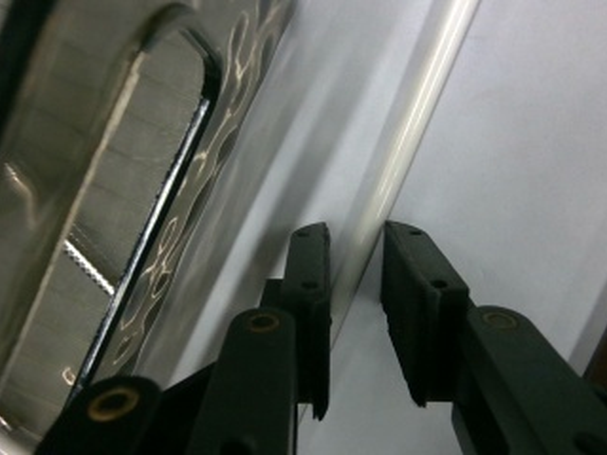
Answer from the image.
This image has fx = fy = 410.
For this image, determine the depth of the spot at (450, 54).
a. 0.102 meters b. 0.217 meters c. 0.988 meters d. 0.463 meters
Answer: a
So how far is the spot at (310, 389) from the spot at (247, 21)?
a. 0.177 meters b. 0.066 meters c. 0.109 meters
Answer: b
Camera-to-spot at (310, 389) range?
a. 0.035 meters b. 0.071 meters c. 0.017 meters
Answer: b
Is the spot at (281, 97) out past 0.16 meters from the camera?
a. No b. Yes
Answer: a
Does the spot at (456, 328) sit beyond the 0.09 meters mark from the camera?
a. No b. Yes
Answer: a
Can you estimate how far the spot at (281, 97) is from the spot at (585, 357)?
a. 0.106 meters b. 0.052 meters
Answer: a
I need the actual distance from the spot at (456, 328) to the spot at (585, 277), not the on-screen one.
a. 0.058 meters b. 0.116 meters c. 0.233 meters d. 0.029 meters
Answer: a
Is the spot at (585, 277) at less than 0.06 meters from the camera?
a. No b. Yes
Answer: a
